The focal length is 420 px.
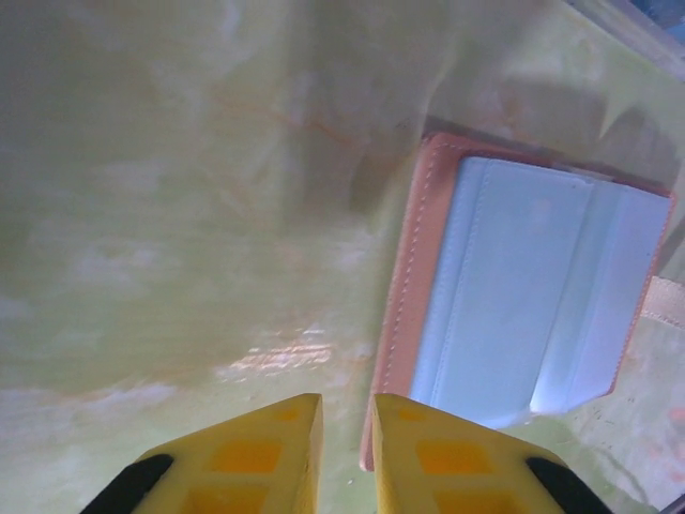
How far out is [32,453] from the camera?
85 mm

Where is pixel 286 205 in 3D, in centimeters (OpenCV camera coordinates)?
(-1.3, -1.2, 10.0)

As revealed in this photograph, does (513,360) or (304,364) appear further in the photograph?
(513,360)

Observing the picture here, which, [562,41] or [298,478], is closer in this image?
[298,478]

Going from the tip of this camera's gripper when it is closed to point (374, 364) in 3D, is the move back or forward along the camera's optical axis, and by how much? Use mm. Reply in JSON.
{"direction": "forward", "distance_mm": 34}

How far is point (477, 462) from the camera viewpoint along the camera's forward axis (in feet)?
0.226

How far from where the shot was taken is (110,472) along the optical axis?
0.095 m

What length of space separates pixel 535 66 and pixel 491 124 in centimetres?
2.5

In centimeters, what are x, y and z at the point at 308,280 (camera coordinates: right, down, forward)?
(-0.9, 0.6, 10.9)

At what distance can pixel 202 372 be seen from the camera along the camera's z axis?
10.0cm

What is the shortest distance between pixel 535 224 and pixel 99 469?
0.136 metres

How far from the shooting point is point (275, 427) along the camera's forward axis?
0.074 meters

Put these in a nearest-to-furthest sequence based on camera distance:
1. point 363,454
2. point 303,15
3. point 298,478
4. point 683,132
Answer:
point 298,478
point 303,15
point 363,454
point 683,132

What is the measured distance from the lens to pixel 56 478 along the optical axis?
8.9cm

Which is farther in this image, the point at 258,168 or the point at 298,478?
the point at 258,168

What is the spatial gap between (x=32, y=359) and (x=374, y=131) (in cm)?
9.0

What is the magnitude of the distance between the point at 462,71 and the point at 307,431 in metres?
0.101

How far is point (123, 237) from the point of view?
84 mm

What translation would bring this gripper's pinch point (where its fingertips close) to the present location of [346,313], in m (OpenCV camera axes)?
(0.000, -0.014, 0.023)

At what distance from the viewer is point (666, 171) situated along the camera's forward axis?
0.642 feet

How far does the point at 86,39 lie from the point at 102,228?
0.034 m

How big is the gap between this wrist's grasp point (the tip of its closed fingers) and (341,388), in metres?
0.031

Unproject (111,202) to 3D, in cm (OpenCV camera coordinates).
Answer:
(-4.5, -1.0, 8.1)

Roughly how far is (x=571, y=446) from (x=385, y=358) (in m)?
0.160

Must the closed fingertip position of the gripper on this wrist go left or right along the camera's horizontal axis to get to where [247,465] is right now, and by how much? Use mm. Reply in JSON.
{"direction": "left", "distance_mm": 17}

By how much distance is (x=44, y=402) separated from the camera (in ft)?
0.275

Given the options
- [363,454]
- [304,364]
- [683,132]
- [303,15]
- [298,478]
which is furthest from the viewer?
[683,132]
